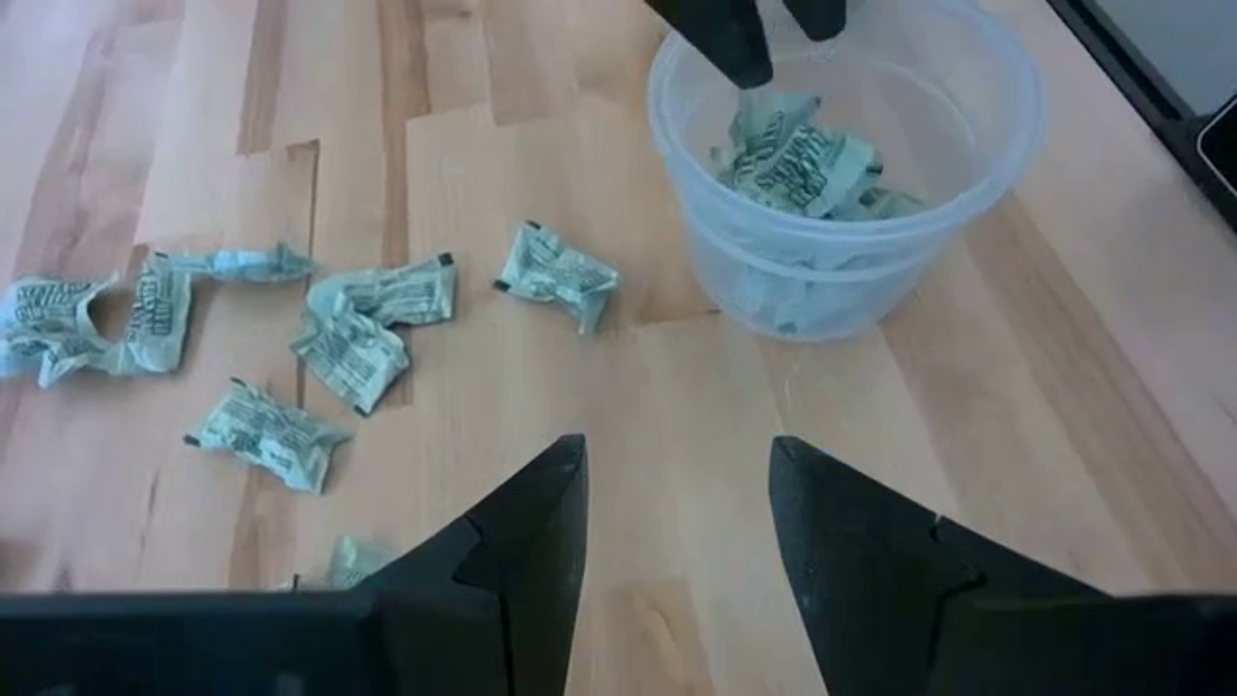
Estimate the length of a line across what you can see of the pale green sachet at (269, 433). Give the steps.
Actual size ≈ 2.3 cm
Endpoints: (255, 463), (284, 404)
Size in the image = √((284 - 255)² + (463 - 404)²) = 66 px
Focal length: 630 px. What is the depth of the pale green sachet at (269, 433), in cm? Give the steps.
Distance from the camera = focal length · actual size / size in the image = 630 · 2.3 / 66 = 22.0 cm
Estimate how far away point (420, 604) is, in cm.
4.0
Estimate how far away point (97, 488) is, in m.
0.232
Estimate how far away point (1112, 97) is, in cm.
26.9
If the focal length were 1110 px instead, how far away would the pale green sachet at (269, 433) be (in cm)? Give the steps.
Distance from the camera = focal length · actual size / size in the image = 1110 · 2.3 / 66 = 38.7 cm
